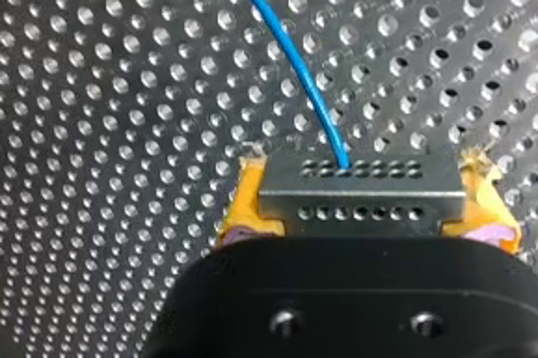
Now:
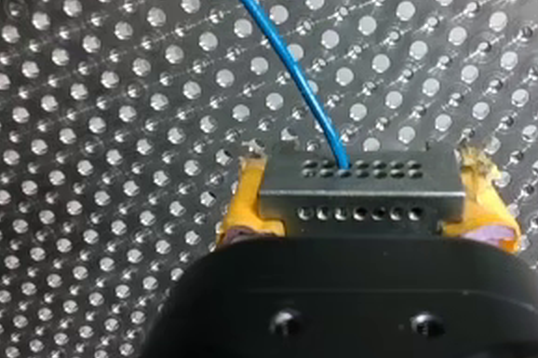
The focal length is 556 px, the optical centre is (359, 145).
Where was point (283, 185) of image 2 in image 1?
moved
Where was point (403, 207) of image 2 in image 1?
moved
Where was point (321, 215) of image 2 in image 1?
moved
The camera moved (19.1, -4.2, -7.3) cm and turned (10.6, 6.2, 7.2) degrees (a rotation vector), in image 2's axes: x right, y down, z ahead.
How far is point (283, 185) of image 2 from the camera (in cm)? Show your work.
Same point in image 1: it moved, so can't triangulate
Depth by eye ≈ 12.3 cm
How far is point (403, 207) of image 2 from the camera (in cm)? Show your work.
Same point in image 1: it moved, so can't triangulate
Depth by eye ≈ 12.0 cm
